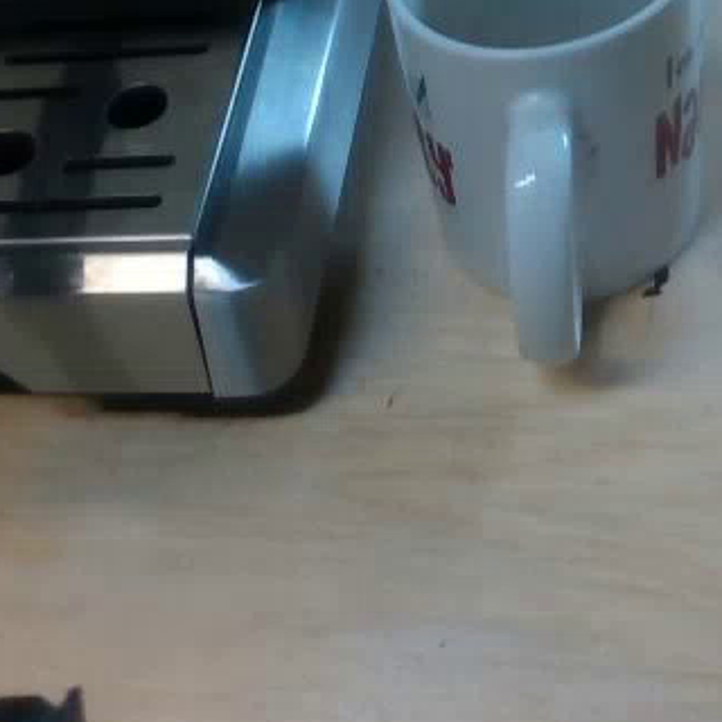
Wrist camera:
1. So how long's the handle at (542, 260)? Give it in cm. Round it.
It's about 7 centimetres long.
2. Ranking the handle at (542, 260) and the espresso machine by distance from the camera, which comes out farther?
My answer is the espresso machine.
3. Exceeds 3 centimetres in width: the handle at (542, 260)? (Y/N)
N.
